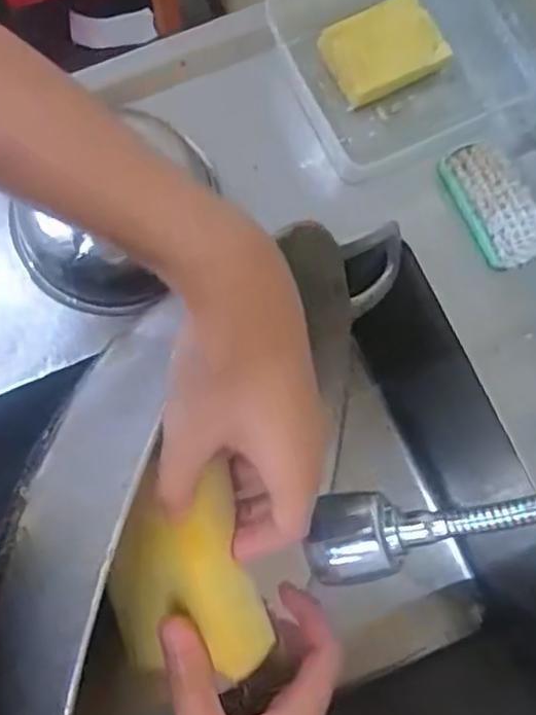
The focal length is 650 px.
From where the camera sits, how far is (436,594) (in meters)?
0.876

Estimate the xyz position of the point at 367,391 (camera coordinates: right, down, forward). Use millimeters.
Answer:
(131, 44, 893)

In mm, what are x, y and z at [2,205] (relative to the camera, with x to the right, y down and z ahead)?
(-259, -148, 612)

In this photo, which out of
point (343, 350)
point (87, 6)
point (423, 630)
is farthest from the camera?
point (87, 6)

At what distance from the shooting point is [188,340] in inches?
10.58

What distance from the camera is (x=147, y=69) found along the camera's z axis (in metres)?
0.640

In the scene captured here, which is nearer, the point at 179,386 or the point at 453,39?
the point at 179,386

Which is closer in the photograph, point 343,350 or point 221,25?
point 221,25

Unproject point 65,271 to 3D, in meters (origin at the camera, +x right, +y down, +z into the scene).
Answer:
(-0.180, -0.077, 0.565)

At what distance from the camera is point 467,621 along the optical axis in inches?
33.73

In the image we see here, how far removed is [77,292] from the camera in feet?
1.932

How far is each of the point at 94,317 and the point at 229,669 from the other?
367mm

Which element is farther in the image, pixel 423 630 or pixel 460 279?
pixel 423 630

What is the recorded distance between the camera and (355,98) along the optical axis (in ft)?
2.069

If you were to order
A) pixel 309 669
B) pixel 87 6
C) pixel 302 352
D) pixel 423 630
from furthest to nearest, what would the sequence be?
pixel 87 6 > pixel 423 630 > pixel 309 669 > pixel 302 352

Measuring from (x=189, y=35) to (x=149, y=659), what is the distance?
1.836 feet

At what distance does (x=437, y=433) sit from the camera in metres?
0.859

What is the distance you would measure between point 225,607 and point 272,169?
0.467 metres

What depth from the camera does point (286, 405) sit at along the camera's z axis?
0.286 m

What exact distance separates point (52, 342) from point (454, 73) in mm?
481

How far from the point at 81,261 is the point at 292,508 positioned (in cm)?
33.8

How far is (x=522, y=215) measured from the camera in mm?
611

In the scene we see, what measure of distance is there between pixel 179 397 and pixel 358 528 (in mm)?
149
